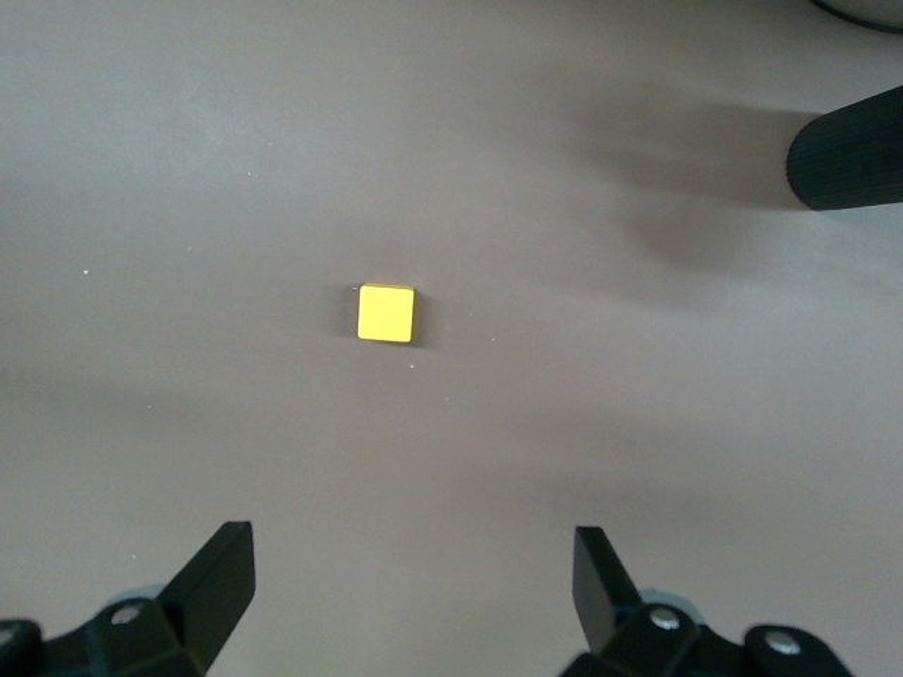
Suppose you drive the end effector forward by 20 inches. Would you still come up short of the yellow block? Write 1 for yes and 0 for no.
0

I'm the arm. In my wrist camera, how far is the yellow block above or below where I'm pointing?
2.0 inches up

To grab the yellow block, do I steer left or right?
Left

